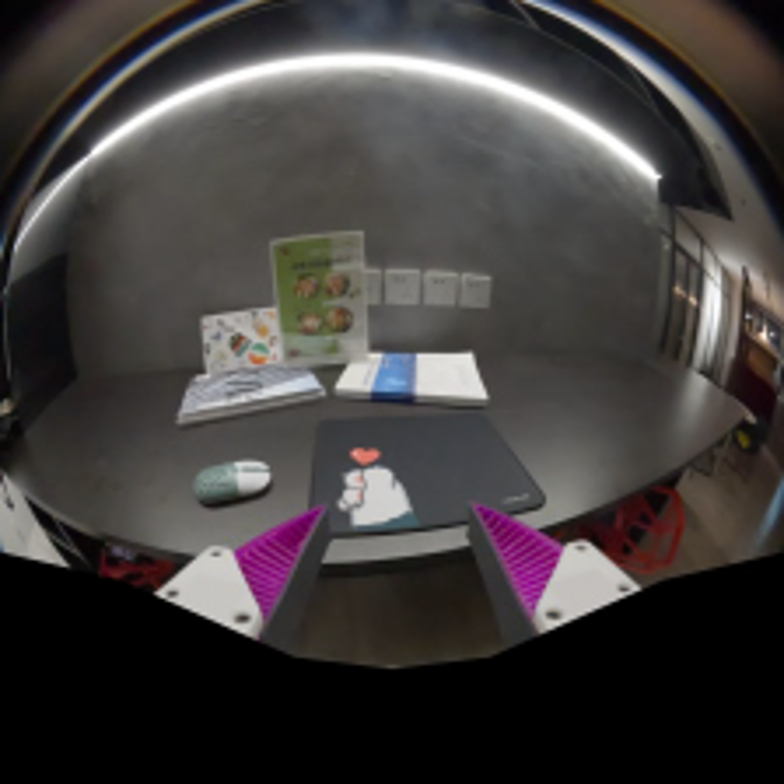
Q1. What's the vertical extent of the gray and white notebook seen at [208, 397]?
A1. 0.9 inches.

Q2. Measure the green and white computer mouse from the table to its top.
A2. 1.4 inches.

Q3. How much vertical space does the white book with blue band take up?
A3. 1.4 inches.

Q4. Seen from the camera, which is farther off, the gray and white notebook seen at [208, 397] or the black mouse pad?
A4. The gray and white notebook.

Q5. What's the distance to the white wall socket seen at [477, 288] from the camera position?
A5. 30.7 inches.

